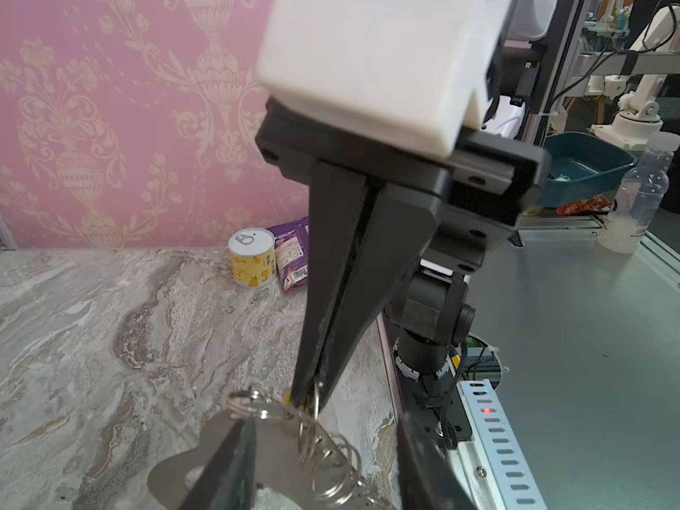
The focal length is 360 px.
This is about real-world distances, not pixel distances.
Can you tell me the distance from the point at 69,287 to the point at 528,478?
2.243ft

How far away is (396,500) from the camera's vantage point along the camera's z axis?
37.0 centimetres

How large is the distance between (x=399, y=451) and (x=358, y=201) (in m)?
0.07

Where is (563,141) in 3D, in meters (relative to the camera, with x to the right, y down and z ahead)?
(0.529, -0.256, 0.858)

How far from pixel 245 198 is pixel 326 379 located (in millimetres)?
611

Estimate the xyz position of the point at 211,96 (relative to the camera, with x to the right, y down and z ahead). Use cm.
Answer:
(-21.8, -25.1, 58.0)

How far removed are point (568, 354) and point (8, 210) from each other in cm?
99.2

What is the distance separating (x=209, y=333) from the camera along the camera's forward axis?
1.682 ft

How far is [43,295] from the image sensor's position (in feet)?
1.83

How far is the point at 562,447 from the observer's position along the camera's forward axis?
16.40 inches

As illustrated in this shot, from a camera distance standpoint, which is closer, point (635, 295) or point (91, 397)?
point (91, 397)

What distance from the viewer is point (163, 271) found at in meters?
0.61

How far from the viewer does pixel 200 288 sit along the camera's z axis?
0.58 meters

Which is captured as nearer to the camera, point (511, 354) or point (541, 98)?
point (511, 354)

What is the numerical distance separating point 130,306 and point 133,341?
0.07m

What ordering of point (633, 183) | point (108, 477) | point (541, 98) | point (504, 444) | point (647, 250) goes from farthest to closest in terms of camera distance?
point (647, 250), point (633, 183), point (541, 98), point (504, 444), point (108, 477)

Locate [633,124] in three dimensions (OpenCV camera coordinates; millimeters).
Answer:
(820, -346, 1015)

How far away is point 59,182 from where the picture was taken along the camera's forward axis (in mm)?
641

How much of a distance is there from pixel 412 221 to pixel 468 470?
1.212 ft

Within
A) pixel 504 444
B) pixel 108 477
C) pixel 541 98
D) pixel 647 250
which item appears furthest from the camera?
pixel 647 250

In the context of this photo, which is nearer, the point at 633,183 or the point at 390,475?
the point at 390,475

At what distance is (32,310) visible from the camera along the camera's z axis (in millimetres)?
533

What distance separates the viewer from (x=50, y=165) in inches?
24.48
